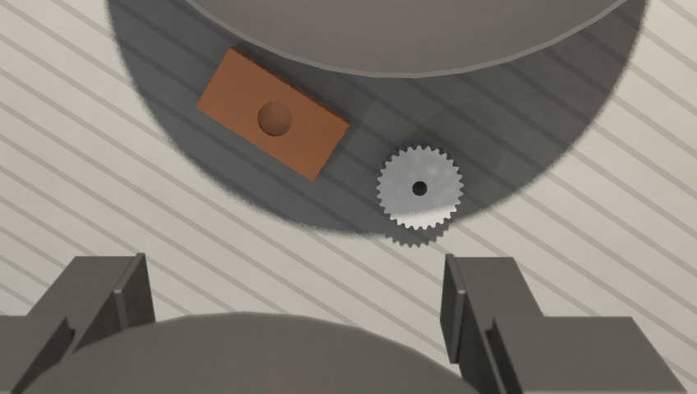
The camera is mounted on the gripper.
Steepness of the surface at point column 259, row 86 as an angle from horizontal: 0 degrees
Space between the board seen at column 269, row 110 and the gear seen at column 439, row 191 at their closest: 0.9 in
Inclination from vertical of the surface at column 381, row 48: 29 degrees
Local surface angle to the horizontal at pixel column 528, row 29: 66 degrees
